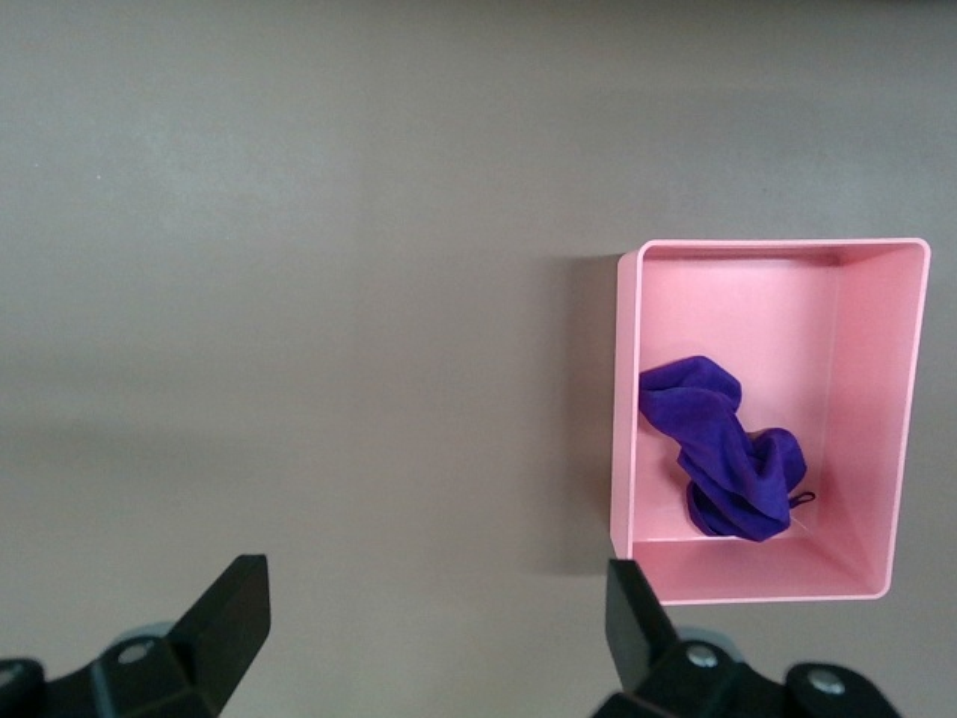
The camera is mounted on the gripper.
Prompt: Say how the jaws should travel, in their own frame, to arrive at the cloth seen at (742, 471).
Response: right by 25.4 cm, down by 8.4 cm, forward by 35.8 cm

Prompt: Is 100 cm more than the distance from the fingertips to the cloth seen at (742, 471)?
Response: yes

